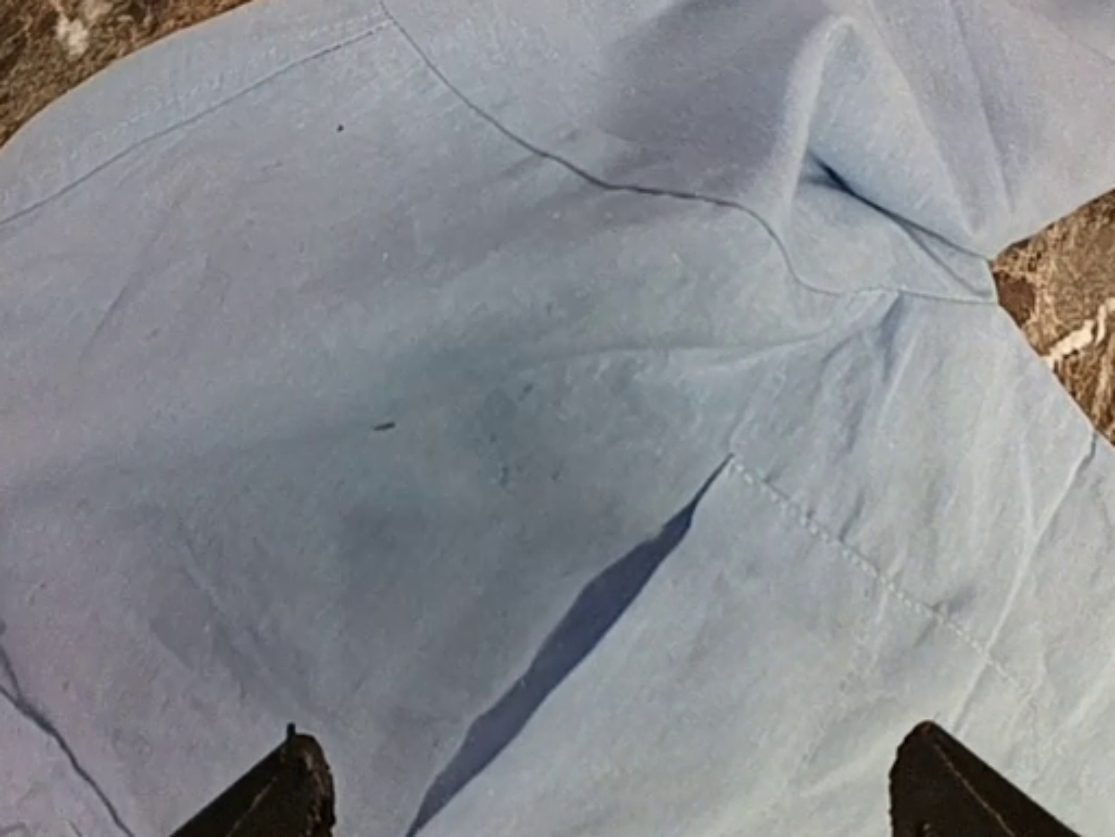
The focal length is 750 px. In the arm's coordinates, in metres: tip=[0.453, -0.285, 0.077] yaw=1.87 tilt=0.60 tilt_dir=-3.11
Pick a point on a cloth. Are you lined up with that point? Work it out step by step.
Cloth: at (570, 303)
Where the gripper would land, going straight down: (571, 691)
Gap right in the image ≈ -0.003 m
Gap up in the image ≈ 0.071 m
Image right, in the arm's axes = (cos(yaw), sin(yaw)) = (cos(1.87), sin(1.87)) = (-0.295, 0.956)
Image up, in the arm's axes = (-sin(yaw), cos(yaw)) = (-0.956, -0.295)
Move = gap right × image right + gap up × image up = -0.003 × (-0.295, 0.956) + 0.071 × (-0.956, -0.295) = (-0.067, -0.024) m
Goal = tip + move = (0.453, -0.285) + (-0.067, -0.024) = (0.386, -0.309) m
Length of the move = √((-0.067)² + (-0.024)²) = 0.071 m
Lined up (within 0.02 m)? 0.071 ≥ 0.02, so no
